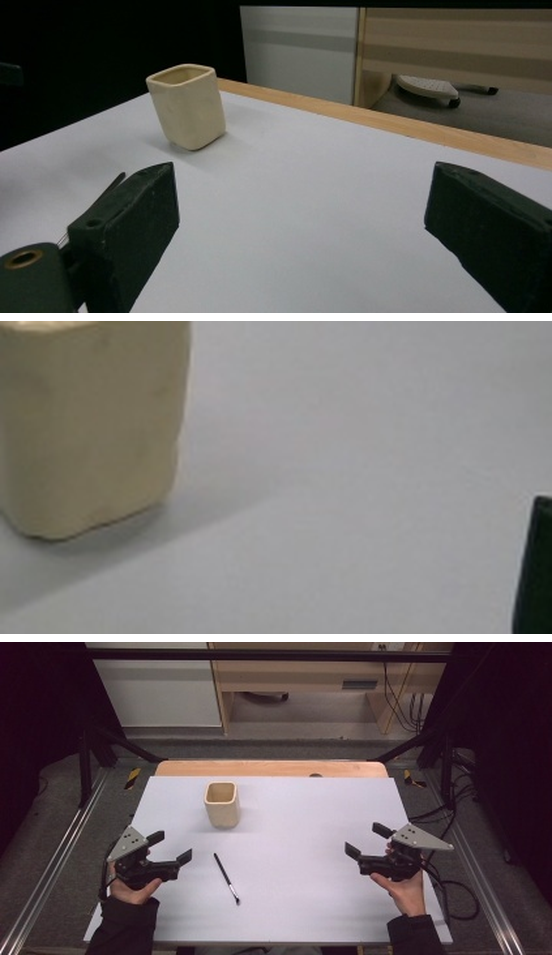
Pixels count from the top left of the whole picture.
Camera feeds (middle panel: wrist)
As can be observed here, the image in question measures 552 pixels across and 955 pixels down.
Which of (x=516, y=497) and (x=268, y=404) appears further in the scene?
(x=268, y=404)

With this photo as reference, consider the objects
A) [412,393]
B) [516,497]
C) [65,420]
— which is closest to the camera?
[65,420]

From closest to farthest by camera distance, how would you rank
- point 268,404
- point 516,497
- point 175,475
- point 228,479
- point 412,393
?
1. point 175,475
2. point 228,479
3. point 516,497
4. point 268,404
5. point 412,393

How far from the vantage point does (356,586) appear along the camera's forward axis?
0.299 m

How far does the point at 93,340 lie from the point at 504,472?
0.246 metres

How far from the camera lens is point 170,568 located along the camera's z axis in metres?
0.287

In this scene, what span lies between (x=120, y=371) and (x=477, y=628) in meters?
0.181

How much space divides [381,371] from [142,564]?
230 millimetres

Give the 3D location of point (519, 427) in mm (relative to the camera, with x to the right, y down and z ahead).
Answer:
(141, -30, 423)

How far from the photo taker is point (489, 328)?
522 mm

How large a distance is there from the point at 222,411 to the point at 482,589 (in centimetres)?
16.6

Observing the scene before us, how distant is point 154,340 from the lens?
0.245 metres

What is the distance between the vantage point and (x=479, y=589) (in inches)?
12.28

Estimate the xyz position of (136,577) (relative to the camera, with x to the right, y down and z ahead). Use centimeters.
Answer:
(-6.0, 4.3, 27.9)

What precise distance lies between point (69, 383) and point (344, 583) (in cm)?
14.8

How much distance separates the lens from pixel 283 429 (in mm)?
380

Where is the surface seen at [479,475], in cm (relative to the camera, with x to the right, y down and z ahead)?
(10.6, -0.1, 37.8)

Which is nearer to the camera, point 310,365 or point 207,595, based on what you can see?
point 207,595

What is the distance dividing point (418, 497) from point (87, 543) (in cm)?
16.9

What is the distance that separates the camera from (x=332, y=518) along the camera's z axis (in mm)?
330

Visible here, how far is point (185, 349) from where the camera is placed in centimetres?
26.3

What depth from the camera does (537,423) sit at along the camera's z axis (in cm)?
42.8

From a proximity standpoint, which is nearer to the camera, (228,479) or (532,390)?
(228,479)
